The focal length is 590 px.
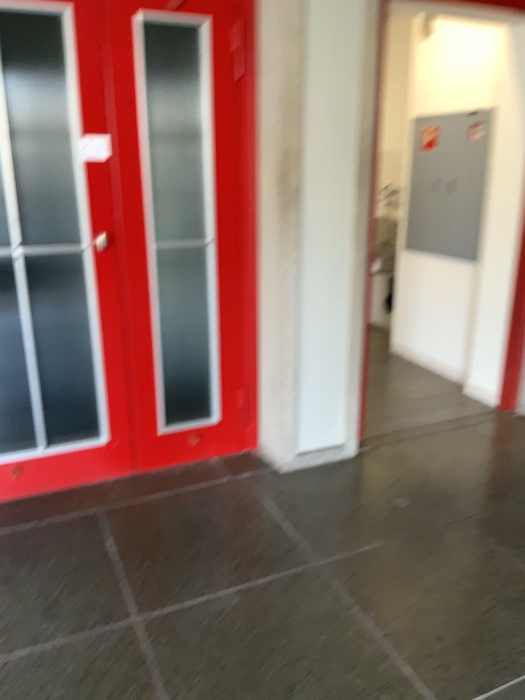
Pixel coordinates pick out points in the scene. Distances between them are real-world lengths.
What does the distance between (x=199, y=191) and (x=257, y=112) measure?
1.34ft

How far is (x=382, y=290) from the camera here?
15.6 feet

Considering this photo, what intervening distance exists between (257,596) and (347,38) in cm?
215

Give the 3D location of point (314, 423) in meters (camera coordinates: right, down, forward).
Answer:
(0.25, 0.37, 2.85)

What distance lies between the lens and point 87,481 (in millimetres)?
2686

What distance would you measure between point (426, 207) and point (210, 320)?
2.06 metres

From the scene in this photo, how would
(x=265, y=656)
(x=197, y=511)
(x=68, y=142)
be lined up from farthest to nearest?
(x=197, y=511)
(x=68, y=142)
(x=265, y=656)

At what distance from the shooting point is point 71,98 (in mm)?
2229

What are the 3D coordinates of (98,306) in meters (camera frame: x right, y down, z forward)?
(-0.70, -0.18, 2.48)

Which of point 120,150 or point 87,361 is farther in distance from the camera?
point 87,361

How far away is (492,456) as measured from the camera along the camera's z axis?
293 centimetres

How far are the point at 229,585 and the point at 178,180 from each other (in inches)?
65.2

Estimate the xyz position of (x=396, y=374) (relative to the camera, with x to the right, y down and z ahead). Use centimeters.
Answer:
(92, 18, 407)

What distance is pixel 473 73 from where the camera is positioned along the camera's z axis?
3.52m

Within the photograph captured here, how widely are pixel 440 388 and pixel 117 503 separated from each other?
224cm

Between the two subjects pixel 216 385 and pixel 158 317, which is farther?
pixel 216 385

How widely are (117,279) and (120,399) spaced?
1.80 feet

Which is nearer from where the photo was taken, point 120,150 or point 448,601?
point 448,601

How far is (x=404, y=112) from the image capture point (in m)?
4.63

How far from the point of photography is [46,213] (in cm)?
235

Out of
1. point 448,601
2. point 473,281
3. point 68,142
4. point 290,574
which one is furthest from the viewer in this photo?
point 473,281

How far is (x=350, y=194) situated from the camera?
2.56 m

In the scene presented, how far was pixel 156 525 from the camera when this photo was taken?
237 cm
